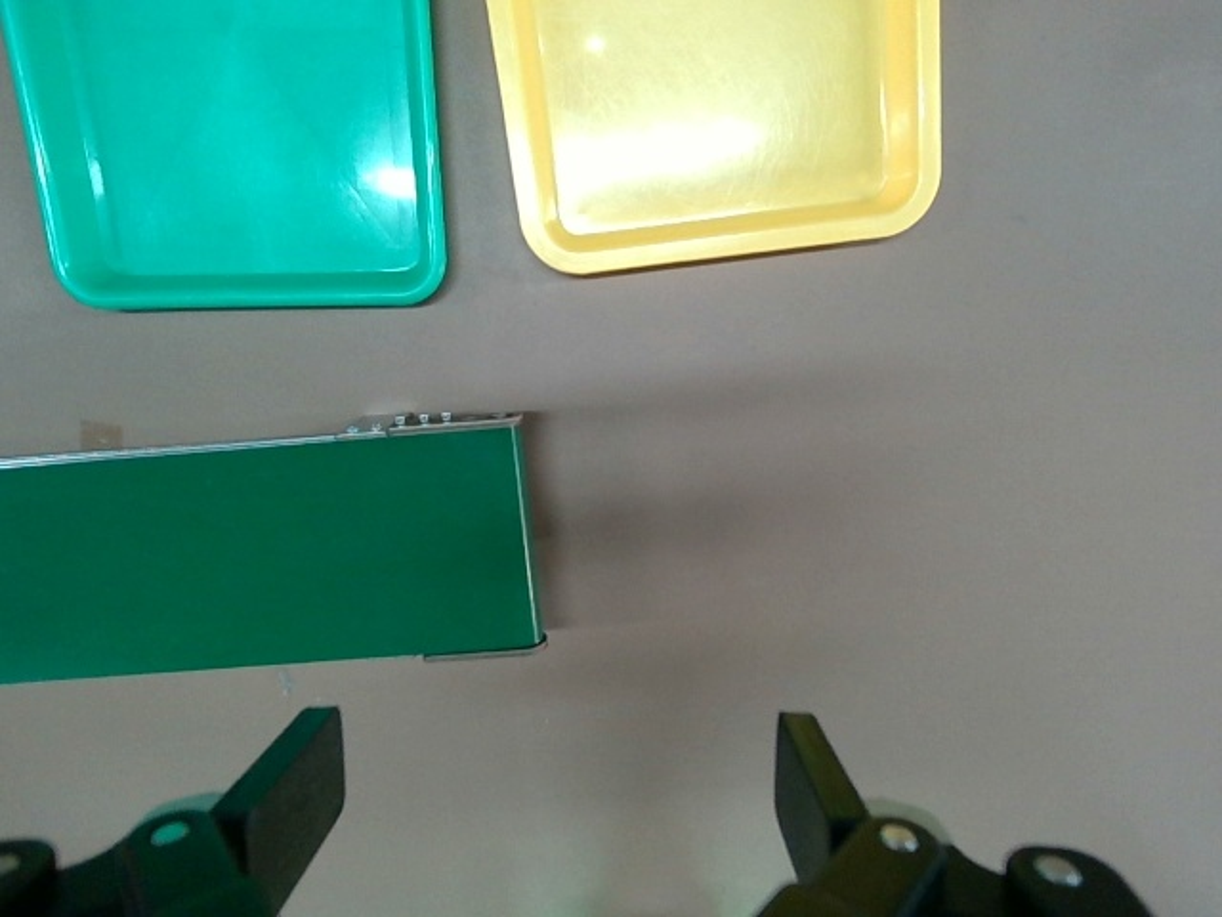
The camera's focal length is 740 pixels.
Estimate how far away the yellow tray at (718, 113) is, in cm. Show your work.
Actual size ~ 26.7 cm
Edges: (508, 137), (940, 137)
Apparent size = 940 - 508 = 432 px
Depth = focal length * actual size / apparent size = 740 * 26.7 / 432 = 45.7 cm
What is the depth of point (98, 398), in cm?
51.6
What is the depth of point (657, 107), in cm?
47.0
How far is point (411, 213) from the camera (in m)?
0.486
